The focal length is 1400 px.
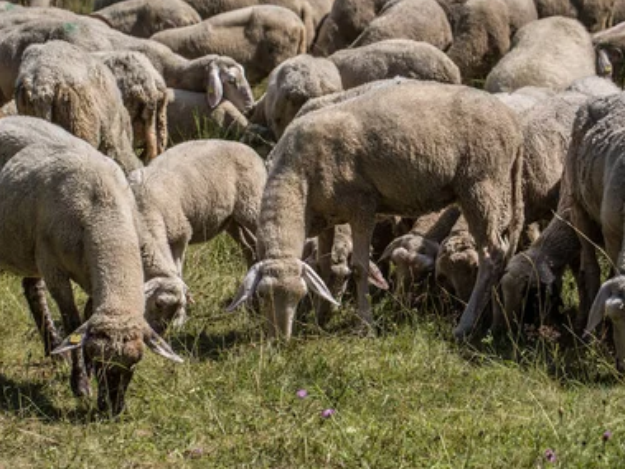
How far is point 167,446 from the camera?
6.68 metres

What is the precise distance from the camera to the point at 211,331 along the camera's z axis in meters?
8.75

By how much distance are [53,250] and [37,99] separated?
304 centimetres

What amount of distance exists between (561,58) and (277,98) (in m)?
2.69

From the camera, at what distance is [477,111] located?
8.74 metres

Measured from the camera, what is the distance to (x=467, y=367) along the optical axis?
7.86 metres

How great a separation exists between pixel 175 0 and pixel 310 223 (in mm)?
8098

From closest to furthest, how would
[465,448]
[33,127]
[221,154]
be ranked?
[465,448], [33,127], [221,154]

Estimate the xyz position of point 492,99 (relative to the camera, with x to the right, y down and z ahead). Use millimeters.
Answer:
(1138, -852, 8923)

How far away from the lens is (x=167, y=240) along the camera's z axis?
29.1 feet

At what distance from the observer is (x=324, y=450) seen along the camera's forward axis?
6526mm

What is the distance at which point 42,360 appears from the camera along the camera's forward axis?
26.6 feet

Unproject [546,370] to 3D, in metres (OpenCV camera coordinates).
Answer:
(1.29, 0.75, 7.79)

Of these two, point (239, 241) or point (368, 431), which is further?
point (239, 241)

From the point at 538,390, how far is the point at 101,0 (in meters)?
11.9

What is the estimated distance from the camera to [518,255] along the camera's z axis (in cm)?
869

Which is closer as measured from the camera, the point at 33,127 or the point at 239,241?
the point at 33,127

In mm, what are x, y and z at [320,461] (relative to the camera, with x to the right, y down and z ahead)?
(37, 1042, 6464)

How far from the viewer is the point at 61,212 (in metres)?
7.11

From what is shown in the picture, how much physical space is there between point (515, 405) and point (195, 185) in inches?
119

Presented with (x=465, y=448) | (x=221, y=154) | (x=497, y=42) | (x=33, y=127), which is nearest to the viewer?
(x=465, y=448)

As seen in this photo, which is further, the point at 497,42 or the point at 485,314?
the point at 497,42

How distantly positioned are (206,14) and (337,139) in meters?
8.95
